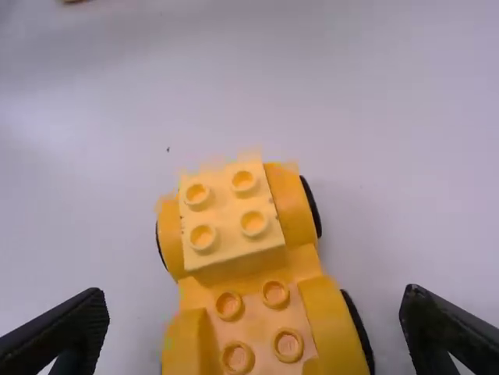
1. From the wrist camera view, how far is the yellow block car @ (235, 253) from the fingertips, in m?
0.017
